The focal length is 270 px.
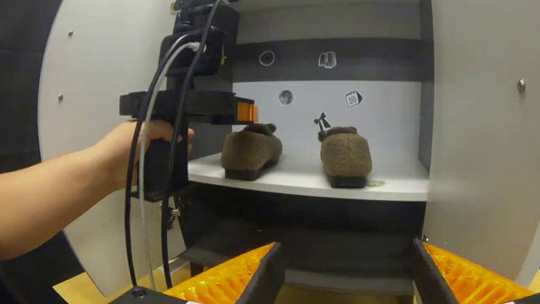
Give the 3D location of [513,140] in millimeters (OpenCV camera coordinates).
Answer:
(139, -6, 107)

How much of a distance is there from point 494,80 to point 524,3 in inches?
2.80

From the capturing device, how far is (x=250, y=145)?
1.420 ft

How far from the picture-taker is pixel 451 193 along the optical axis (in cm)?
22.4

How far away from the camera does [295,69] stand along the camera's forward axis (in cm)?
64.2

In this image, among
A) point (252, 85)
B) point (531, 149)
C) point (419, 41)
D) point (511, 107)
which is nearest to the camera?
point (531, 149)

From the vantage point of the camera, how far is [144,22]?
374 mm

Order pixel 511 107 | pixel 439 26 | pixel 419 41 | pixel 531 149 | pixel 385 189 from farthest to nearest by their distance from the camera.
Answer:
1. pixel 419 41
2. pixel 385 189
3. pixel 439 26
4. pixel 511 107
5. pixel 531 149

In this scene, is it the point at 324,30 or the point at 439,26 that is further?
the point at 324,30

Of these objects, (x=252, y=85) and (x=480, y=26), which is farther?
(x=252, y=85)

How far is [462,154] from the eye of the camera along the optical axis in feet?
0.65

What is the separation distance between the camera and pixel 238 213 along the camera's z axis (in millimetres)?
714

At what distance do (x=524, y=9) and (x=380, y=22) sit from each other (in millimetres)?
552

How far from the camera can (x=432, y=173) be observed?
0.32 metres

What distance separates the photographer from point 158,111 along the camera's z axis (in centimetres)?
24.3

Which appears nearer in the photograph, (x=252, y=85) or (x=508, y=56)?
(x=508, y=56)

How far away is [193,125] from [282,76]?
0.864 feet

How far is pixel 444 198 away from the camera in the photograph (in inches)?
9.72

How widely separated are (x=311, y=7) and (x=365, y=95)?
310 millimetres

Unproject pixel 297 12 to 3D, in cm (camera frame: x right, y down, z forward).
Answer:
(4.8, -41.5, 61.2)

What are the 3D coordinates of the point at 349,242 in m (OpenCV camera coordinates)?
(0.158, 0.223, 0.525)

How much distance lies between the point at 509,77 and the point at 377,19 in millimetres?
548

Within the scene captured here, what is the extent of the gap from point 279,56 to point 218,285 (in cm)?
64.7
